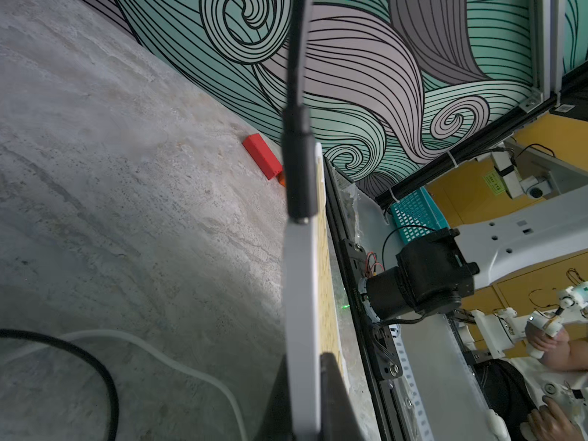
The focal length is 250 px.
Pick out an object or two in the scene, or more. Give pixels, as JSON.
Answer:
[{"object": "black plug", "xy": [297, 168]}]

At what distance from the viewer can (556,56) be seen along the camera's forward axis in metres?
0.420

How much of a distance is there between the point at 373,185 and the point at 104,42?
1.866 ft

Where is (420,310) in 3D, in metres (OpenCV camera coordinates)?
(0.166, 0.111, 0.315)

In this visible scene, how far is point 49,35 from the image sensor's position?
0.212 m

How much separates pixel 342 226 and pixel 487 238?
21.5cm

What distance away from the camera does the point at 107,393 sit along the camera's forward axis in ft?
0.445

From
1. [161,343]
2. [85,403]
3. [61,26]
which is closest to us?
[85,403]

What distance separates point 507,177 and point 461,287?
20.70 inches

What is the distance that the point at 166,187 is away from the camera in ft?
0.726

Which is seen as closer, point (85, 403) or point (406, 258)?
point (85, 403)

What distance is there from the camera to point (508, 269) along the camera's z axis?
26.3cm

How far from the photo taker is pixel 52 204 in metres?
0.159

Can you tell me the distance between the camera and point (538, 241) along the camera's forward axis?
25.2cm

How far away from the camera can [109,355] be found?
0.469ft

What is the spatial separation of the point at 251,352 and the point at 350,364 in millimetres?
146

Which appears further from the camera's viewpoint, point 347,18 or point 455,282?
point 347,18

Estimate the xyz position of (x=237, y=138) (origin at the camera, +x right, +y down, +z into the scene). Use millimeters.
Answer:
(-75, -102, 334)
